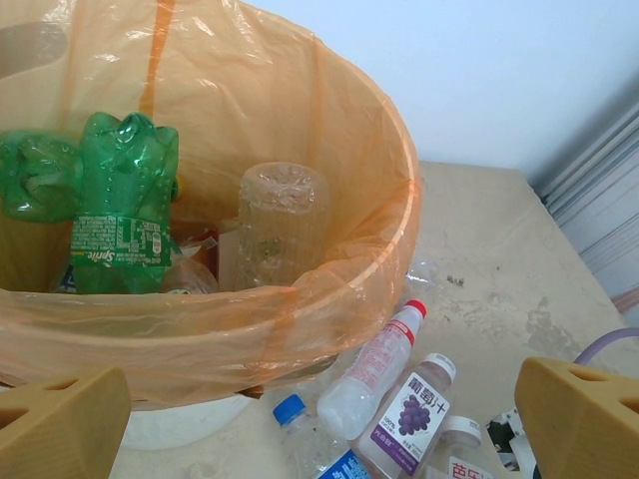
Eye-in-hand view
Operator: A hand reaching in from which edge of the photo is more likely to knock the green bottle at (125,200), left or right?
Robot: left
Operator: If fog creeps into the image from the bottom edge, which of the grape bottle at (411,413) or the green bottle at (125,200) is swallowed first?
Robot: the grape bottle
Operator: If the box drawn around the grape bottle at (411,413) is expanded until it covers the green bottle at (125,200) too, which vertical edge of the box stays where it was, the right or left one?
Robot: right
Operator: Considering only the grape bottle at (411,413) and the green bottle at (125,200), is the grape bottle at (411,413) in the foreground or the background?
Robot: the background
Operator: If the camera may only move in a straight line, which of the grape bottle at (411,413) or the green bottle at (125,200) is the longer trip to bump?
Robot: the grape bottle
